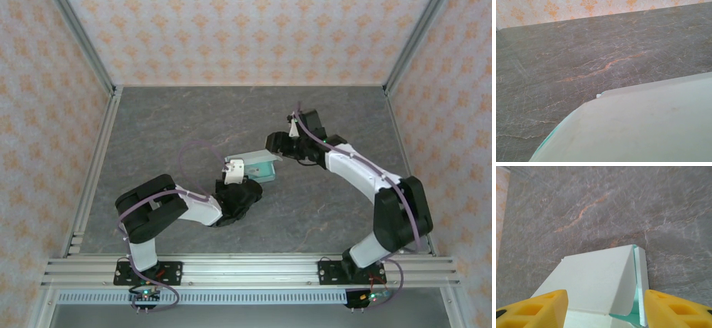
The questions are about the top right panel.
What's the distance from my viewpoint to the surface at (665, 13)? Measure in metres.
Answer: Approximately 0.383 metres.
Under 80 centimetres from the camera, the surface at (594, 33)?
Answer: yes
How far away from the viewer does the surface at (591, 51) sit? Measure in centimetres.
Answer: 29.6 centimetres from the camera.
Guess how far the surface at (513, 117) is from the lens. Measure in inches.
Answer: The depth is 7.8 inches.
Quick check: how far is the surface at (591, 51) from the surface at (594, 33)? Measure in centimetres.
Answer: Roughly 9.0 centimetres in a straight line.
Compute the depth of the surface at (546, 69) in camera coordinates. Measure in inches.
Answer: The camera is 10.8 inches from the surface at (546, 69).
